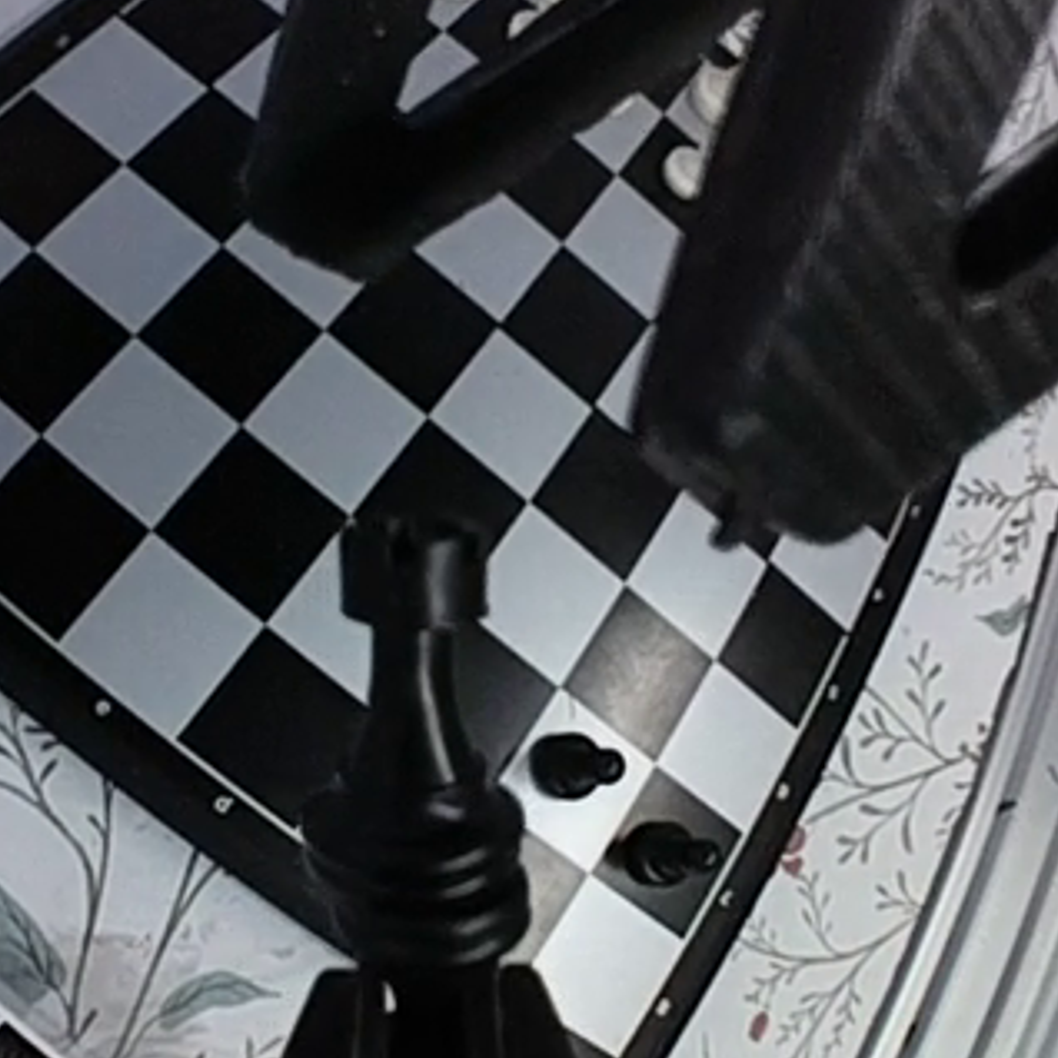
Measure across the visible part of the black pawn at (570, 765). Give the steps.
True size ≈ 2.1 cm
Edges: (530, 765), (623, 765)
Apparent size = 623 − 530 = 93 px
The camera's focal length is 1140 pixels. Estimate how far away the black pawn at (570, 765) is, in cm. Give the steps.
Distance from the camera = focal length × true size / apparent size = 1140 × 2.1 / 93 = 25.7 cm
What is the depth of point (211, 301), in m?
0.26
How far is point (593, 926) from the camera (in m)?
0.24
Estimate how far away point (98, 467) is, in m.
0.24
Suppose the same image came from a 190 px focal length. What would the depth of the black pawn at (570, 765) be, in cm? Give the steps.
Distance from the camera = focal length × true size / apparent size = 190 × 2.1 / 93 = 4.3 cm
